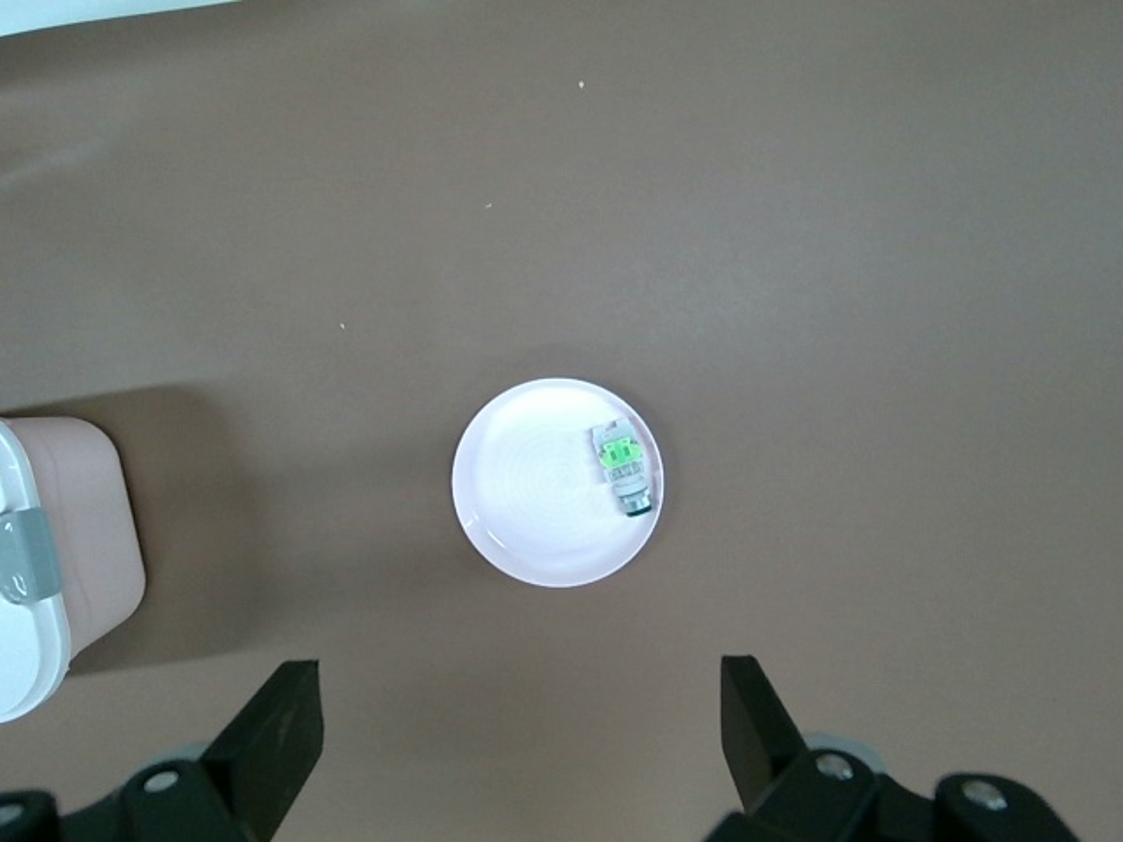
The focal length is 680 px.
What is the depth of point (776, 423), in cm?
59.5
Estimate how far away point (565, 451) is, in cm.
59.9
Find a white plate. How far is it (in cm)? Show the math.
Position in the image: (539, 513)
Edge pixels: (453, 483), (662, 483)
Span in pixels = 662 - 453 = 209 px
Physical span ~ 18.2 cm
Depth = focal length * physical span / span in pixels = 680 * 18.2 / 209 = 59.2 cm
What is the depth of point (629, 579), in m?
0.614
